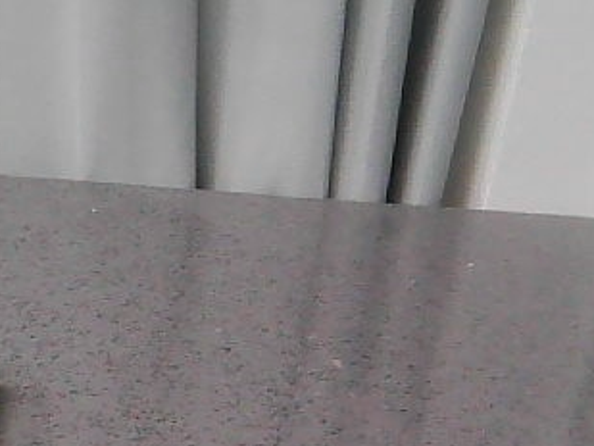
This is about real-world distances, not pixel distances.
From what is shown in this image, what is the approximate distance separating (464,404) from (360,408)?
0.192 ft

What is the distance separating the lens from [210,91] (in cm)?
76.4

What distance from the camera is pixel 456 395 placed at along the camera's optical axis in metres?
0.510

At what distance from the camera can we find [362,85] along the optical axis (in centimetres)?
75.9

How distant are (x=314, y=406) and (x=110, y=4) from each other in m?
0.379

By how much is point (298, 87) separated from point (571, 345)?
29.8 cm

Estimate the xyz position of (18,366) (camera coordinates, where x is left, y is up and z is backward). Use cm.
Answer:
(14.5, -7.4, -47.7)

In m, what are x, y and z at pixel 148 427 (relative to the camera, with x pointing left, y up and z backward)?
(0.071, -0.098, -0.440)

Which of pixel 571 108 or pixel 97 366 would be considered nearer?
pixel 97 366

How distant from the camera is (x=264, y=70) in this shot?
2.467 ft

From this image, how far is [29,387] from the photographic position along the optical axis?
0.459 meters

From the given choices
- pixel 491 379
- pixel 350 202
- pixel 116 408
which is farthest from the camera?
pixel 350 202

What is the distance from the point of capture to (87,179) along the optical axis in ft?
2.484

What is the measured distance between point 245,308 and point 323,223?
0.559ft

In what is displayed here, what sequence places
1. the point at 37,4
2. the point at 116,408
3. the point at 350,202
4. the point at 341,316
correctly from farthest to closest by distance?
1. the point at 350,202
2. the point at 37,4
3. the point at 341,316
4. the point at 116,408

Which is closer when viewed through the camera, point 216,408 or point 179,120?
point 216,408

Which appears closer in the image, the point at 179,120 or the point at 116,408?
the point at 116,408

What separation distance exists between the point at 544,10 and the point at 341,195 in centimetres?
21.0

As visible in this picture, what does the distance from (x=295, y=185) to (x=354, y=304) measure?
0.661ft

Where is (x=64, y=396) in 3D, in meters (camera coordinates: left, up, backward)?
(0.115, -0.086, -0.456)

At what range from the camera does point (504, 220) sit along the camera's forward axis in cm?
79.1

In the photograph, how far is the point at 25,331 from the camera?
51.1 centimetres

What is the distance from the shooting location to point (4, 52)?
73.9 centimetres
